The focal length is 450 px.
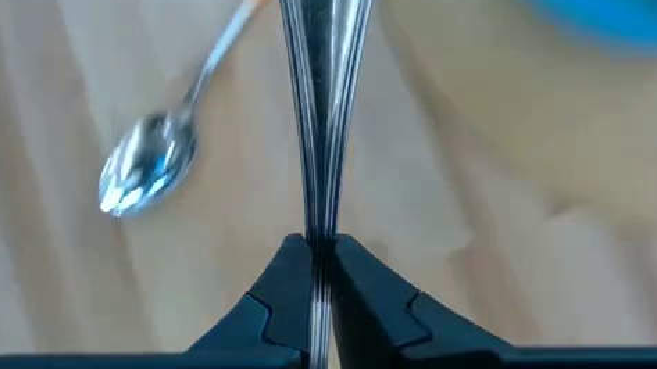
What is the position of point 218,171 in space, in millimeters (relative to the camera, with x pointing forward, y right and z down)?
(253, -63, -8)

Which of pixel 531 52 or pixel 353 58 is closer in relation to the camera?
pixel 353 58

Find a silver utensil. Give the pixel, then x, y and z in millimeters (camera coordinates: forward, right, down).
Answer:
[315,89], at (95, -3, -20)

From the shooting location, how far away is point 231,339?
0.196 ft

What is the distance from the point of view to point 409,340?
0.06m

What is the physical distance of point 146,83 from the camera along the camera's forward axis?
255 millimetres

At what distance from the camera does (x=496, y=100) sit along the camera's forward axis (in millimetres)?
257

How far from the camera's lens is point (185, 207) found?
251mm

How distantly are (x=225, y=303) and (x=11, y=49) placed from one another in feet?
0.66

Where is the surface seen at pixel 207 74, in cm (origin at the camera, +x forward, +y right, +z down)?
(25.5, -7.0, -6.4)

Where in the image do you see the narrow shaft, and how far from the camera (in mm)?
[317,219], 100 mm

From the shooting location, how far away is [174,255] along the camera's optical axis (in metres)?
0.25

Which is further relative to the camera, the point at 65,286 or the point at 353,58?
the point at 65,286

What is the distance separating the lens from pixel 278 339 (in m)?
0.06

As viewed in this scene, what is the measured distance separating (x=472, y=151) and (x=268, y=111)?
0.12m

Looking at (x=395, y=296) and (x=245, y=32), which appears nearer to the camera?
(x=395, y=296)

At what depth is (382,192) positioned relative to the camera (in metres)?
0.26

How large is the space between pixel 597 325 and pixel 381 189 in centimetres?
13.3

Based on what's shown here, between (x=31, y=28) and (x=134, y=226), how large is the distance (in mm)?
138
